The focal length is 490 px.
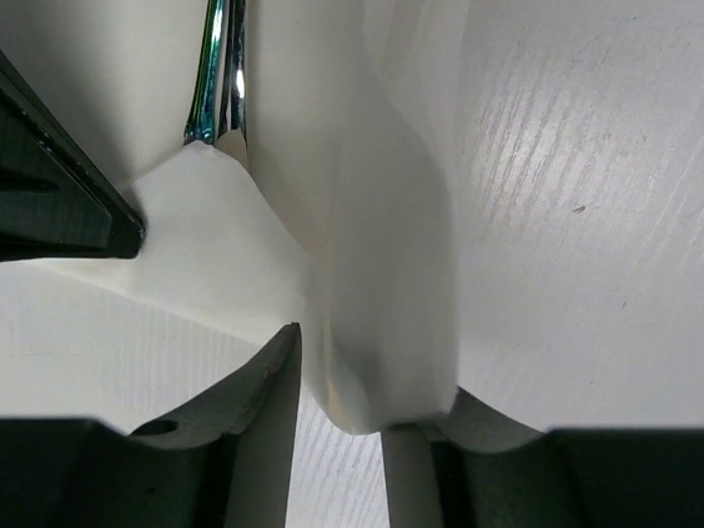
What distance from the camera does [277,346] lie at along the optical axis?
0.121m

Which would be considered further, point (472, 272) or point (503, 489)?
point (472, 272)

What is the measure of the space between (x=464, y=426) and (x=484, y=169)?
97mm

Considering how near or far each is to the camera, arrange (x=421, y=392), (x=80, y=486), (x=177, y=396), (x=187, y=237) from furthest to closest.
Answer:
(x=177, y=396), (x=187, y=237), (x=421, y=392), (x=80, y=486)

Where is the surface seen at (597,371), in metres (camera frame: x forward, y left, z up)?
(0.168, -0.085, -0.037)

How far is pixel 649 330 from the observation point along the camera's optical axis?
16.1 cm

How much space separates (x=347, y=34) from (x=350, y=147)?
1.28 inches

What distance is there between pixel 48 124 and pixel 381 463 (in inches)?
6.57

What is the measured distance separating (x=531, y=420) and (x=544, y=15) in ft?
0.437

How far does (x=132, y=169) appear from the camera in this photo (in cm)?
16.8

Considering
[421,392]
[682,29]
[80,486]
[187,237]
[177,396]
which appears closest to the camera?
[80,486]

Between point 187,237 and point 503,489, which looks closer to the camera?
point 503,489

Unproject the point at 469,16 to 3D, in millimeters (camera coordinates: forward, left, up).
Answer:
(139, -33, 69)

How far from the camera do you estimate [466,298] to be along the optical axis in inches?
6.55

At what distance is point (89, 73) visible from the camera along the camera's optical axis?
0.525 feet

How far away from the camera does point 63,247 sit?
0.512ft

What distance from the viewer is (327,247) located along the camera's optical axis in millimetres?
165

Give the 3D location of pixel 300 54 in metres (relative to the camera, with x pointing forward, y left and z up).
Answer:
(0.149, 0.016, 0.063)

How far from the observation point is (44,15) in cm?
15.6

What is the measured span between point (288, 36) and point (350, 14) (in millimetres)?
19

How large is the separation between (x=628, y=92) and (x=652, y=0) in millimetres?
23

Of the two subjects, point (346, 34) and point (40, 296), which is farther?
point (40, 296)

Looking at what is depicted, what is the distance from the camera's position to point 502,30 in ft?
0.457
